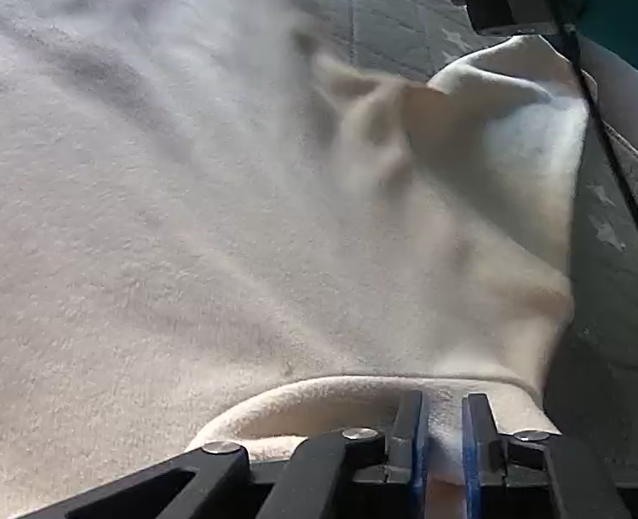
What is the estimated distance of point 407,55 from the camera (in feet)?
1.10

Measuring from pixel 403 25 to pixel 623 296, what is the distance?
0.677ft

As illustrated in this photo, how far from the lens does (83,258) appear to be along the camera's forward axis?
170 millimetres

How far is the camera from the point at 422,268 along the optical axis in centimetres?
21.8

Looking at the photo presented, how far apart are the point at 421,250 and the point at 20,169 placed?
13.9cm

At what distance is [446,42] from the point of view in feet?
1.23

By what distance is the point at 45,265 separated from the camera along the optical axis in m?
0.16

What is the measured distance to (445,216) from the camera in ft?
0.78

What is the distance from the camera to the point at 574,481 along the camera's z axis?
83 mm

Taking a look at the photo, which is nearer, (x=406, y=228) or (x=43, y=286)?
(x=43, y=286)

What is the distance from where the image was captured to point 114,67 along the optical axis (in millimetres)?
222

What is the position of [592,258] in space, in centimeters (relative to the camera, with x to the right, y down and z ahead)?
(12.9, 0.0, 28.2)

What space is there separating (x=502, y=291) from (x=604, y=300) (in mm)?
75

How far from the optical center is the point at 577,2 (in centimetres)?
25.7

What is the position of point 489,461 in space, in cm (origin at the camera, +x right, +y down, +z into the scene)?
(2.9, 3.6, 10.6)

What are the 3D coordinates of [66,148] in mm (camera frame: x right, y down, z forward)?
(-82, -35, 192)

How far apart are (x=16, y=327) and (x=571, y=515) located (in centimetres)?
13.2

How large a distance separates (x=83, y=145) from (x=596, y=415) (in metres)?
0.20

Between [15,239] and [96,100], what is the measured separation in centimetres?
6.8
